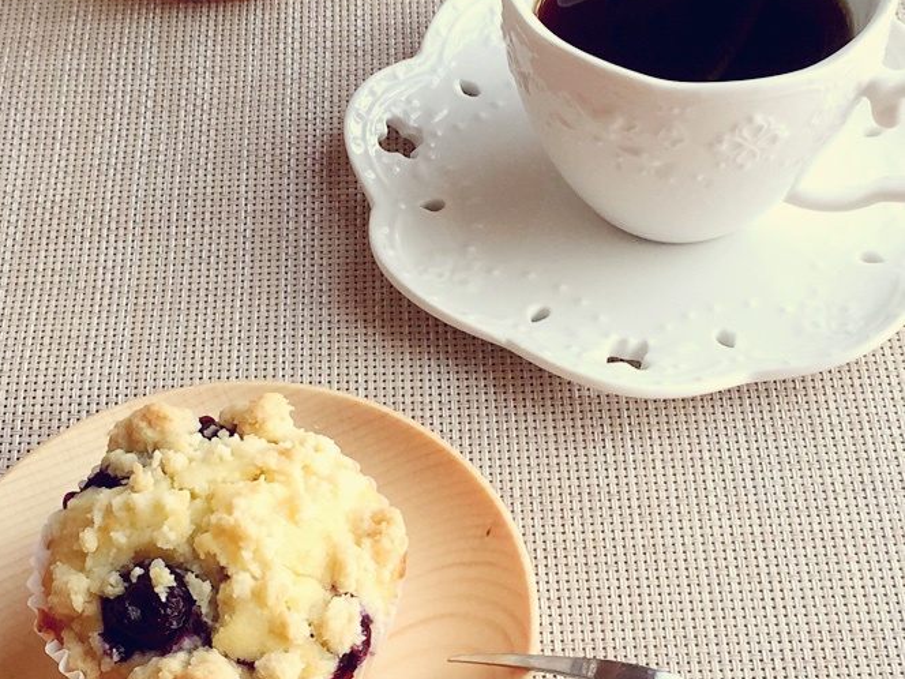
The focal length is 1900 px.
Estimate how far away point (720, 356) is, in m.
0.417
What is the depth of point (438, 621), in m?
0.380
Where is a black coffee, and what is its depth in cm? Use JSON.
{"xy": [698, 4], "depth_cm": 43.3}
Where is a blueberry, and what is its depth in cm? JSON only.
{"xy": [151, 618], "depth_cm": 34.8}
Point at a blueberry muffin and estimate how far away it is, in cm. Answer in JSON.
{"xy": [218, 570], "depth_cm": 35.4}
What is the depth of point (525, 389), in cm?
42.8
